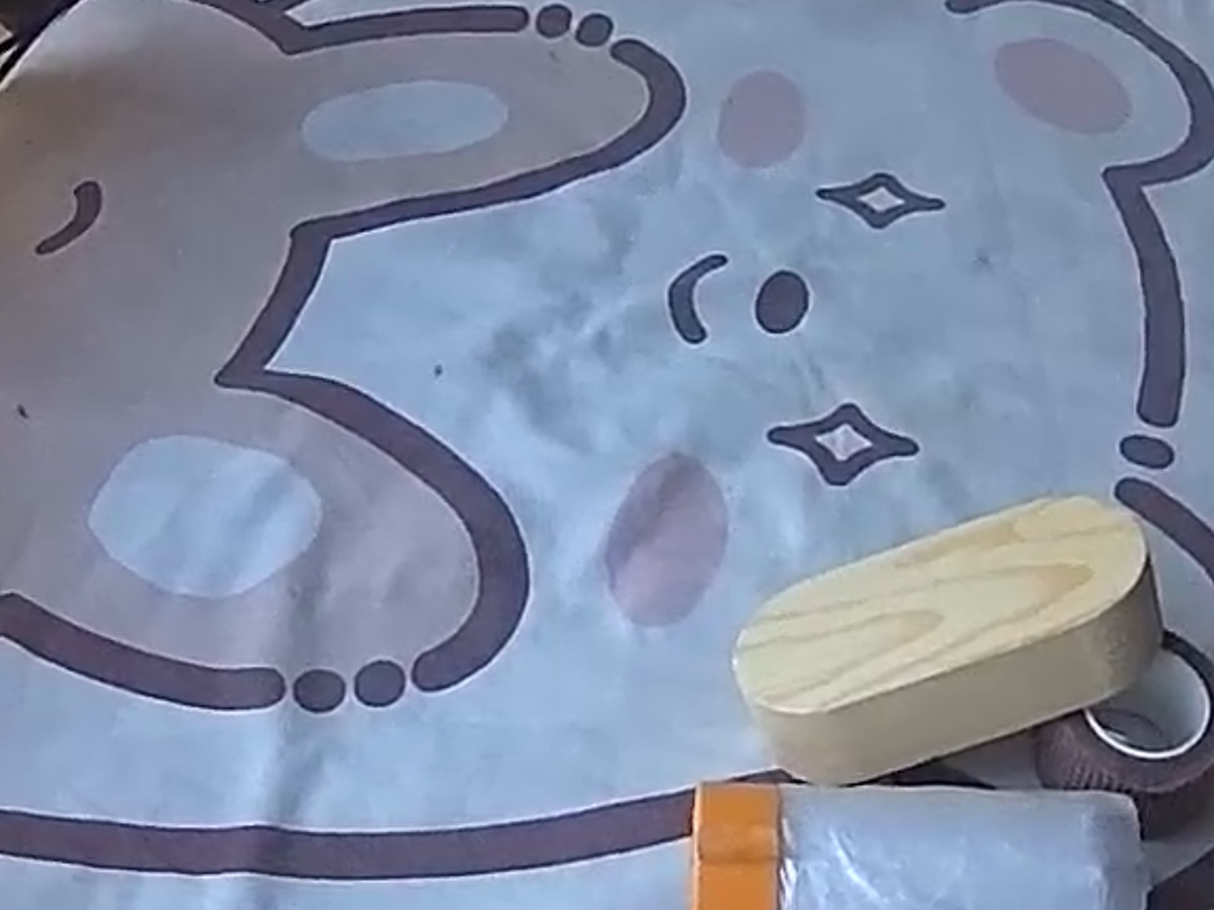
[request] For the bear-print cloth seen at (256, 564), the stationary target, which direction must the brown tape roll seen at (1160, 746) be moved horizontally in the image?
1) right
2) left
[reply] 2
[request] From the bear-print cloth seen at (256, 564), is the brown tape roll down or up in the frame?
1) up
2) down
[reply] 2
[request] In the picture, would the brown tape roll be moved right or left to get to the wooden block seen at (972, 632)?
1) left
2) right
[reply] 1
